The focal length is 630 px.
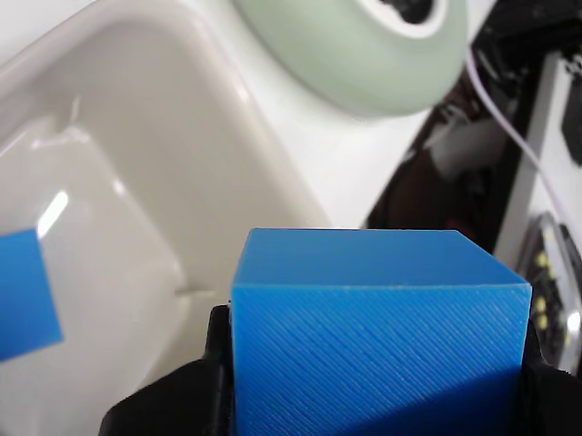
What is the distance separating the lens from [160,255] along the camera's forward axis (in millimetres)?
330

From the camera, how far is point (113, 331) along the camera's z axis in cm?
30.0

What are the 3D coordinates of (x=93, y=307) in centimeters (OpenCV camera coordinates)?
(-10.7, 4.4, 29.4)

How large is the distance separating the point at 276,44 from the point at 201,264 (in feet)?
0.543

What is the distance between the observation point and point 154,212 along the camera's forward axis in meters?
0.326

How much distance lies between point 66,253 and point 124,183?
0.052 m

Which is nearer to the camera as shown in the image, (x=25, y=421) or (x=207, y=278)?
(x=25, y=421)

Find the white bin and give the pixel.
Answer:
[195, 136]

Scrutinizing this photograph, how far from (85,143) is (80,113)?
0.055 feet

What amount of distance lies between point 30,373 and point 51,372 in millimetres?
12

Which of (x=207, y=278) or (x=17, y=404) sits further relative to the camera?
(x=207, y=278)

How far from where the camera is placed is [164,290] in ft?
1.077

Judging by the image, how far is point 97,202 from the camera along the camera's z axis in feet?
1.004

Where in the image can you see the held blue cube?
(380, 331)

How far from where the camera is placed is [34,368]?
0.862 feet

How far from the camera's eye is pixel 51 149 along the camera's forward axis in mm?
290

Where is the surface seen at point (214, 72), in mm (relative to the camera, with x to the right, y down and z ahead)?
(-40, -64, 260)

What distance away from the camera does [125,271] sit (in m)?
0.312
